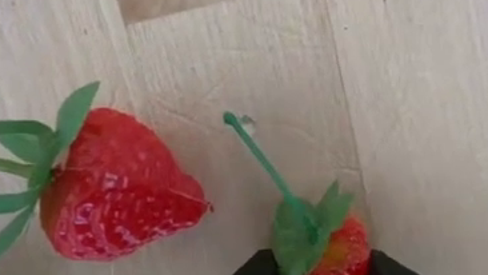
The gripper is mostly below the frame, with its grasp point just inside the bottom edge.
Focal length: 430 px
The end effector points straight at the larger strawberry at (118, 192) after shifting 4.1 centimeters to the left and 2.8 centimeters up.
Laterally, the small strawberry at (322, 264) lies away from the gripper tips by 0.2 centimeters to the left.
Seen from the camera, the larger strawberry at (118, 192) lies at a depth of 8.1 centimeters.
